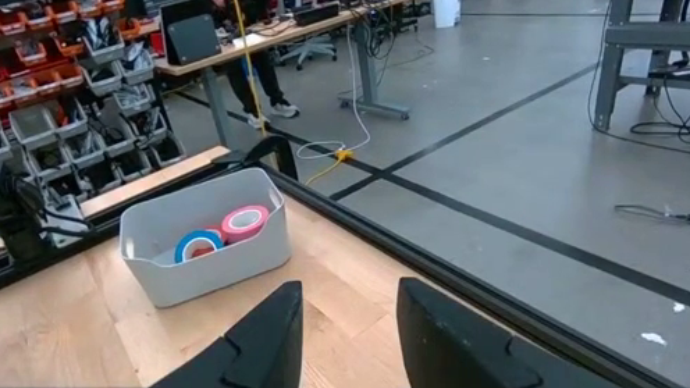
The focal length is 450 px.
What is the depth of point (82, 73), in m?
2.055
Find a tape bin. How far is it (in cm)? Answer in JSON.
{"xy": [166, 217], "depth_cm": 61.0}
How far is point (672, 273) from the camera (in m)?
1.524
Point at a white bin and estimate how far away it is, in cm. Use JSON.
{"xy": [444, 9], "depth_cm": 489.4}
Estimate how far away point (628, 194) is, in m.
1.935
